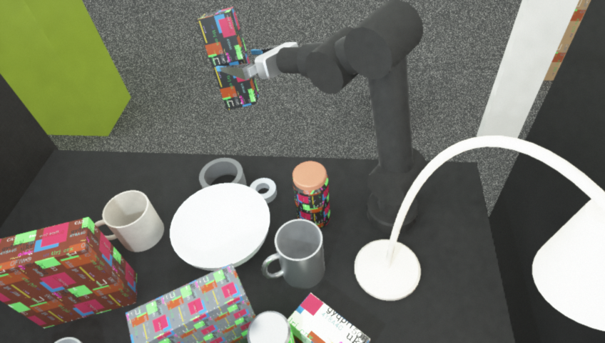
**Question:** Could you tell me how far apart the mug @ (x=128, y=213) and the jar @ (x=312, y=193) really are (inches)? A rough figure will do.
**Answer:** My estimate is 17 in.

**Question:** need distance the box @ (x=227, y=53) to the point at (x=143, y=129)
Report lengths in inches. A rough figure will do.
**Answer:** Approximately 64 in.

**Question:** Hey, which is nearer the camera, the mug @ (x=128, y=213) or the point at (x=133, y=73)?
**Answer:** Should be the mug @ (x=128, y=213).

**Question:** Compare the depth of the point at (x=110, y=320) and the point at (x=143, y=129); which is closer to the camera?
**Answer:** The point at (x=110, y=320) is closer.

